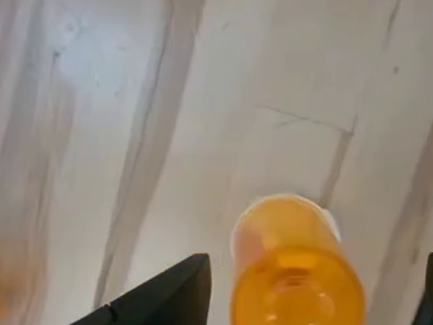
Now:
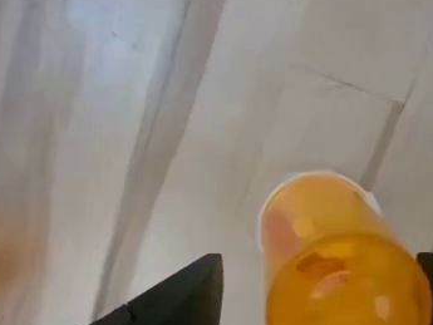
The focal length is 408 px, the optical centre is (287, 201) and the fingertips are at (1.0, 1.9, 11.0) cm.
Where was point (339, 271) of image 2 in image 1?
[293, 278]
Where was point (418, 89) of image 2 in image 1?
[362, 120]
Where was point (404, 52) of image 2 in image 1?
[349, 89]
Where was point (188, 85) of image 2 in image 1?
[166, 124]
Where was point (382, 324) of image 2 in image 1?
[327, 321]
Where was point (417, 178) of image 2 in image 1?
[368, 194]
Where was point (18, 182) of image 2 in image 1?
[19, 216]
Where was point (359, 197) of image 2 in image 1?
[316, 215]
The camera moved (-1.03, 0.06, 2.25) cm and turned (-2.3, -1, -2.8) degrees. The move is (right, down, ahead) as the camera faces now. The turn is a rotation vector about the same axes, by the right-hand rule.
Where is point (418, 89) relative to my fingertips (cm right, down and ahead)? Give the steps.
In image 1: (362, 120)
Lens distortion: small
Without the rotation = (362, 120) rotated by (2.3, 1, 2.8) degrees = (374, 107)
Shift in x = 374 − 418 = -44 px
Pixels from centre = 374 − 287 = 87 px
Depth = (focal length × move right − pixels from centre × move ahead) ÷ shift = (408 × (-1.03) − 87 × 2.25) ÷ (-44) = (-420.24 − 195.75) ÷ (-44) = -615.99 ÷ (-44) = 14.0 cm
Right of the camera = (x − centre x) × depth ÷ focal length = (418 − 287) × 14.0 ÷ 408 = 4.5 cm
Down from the camera = (y − centre y) × depth ÷ focal length = (89 − 201) × 14.0 ÷ 408 = -3.8 cm
Offset = (right, down, depth) − fingertips = (4.5, -3.8, 14.0) − (1.0, 1.9, 11.0) = (3.5, -5.7, 3.0) cm
Is that point where the fingertips would close? no
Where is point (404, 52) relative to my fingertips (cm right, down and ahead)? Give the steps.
In image 1: (349, 89)
Lens distortion: small
Without the rotation = (349, 89) rotated by (2.3, 1, 2.8) degrees = (363, 74)
Shift in x = 363 − 404 = -41 px
Pixels from centre = 363 − 287 = 76 px
Depth = (focal length × move right − pixels from centre × move ahead) ÷ shift = (408 × (-1.03) − 76 × 2.25) ÷ (-41) = (-420.24 − 171) ÷ (-41) = -591.24 ÷ (-41) = 14.4 cm
Right of the camera = (x − centre x) × depth ÷ focal length = (404 − 287) × 14.4 ÷ 408 = 4.1 cm
Down from the camera = (y − centre y) × depth ÷ focal length = (52 − 201) × 14.4 ÷ 408 = -5.3 cm
Offset = (right, down, depth) − fingertips = (4.1, -5.3, 14.4) − (1.0, 1.9, 11.0) = (3.1, -7.2, 3.4) cm
Is that point where the fingertips would close? no
